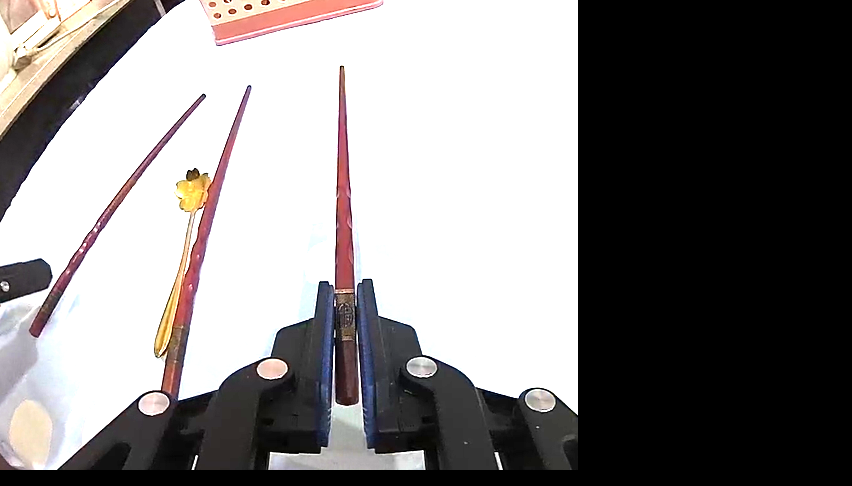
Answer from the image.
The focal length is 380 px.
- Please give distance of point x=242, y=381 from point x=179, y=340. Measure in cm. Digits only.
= 11.7
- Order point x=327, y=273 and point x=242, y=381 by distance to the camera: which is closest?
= point x=242, y=381
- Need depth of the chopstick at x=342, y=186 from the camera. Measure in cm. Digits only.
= 19.6
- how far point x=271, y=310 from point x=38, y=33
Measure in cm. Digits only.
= 69.6
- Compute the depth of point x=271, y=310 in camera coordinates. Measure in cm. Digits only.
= 17.6
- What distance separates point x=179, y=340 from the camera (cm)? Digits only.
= 18.1
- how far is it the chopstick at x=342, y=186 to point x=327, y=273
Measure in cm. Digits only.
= 4.8
